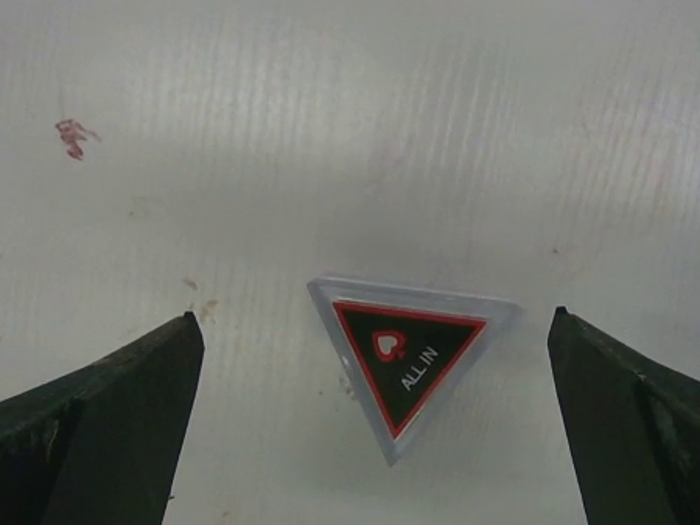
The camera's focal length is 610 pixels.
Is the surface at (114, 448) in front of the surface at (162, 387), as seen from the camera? Yes
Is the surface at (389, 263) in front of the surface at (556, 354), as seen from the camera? No
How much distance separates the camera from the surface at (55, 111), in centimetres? 23.3 cm
